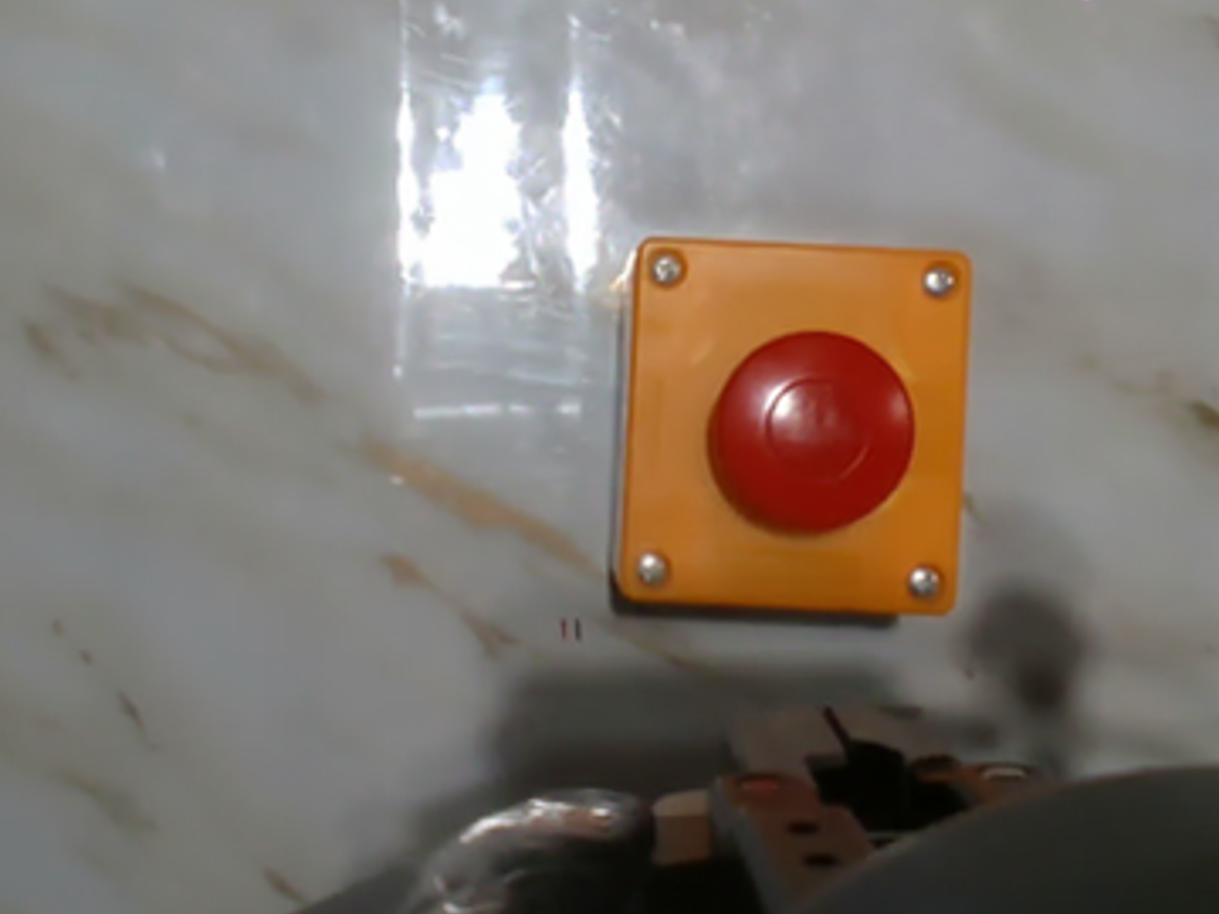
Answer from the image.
Determine the physical width of the button at column 807, row 428. (in m) Digits only.
0.041
